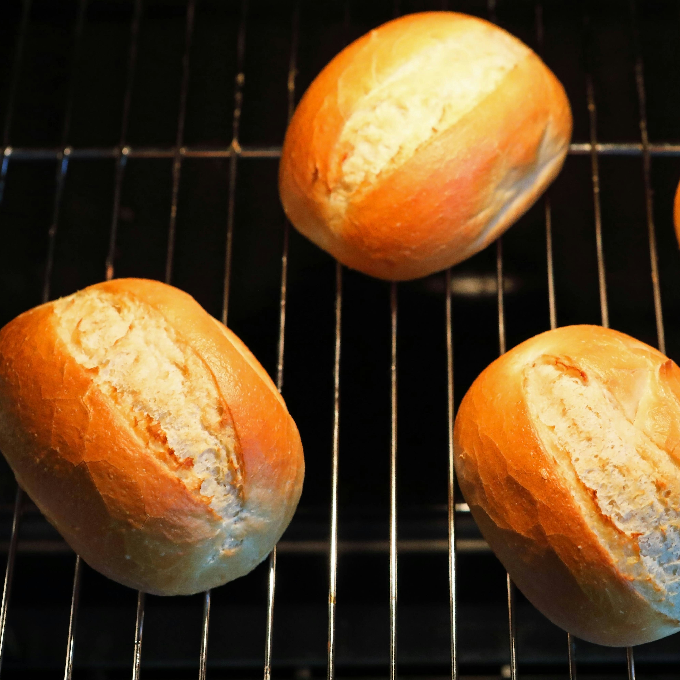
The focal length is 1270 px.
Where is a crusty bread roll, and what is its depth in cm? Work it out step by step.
Pixel: (145, 434)
Opposite edges: (20, 315), (264, 554)
Size in pixels = √((264 − 20)² + (554 − 315)²) = 342 px
Physical size ≈ 9.3 cm
Depth = focal length × physical size ÷ size in pixels = 1270 × 9.3 ÷ 342 = 34.5 cm
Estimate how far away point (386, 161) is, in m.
0.372
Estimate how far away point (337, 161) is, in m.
0.375
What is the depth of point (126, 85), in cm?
43.7
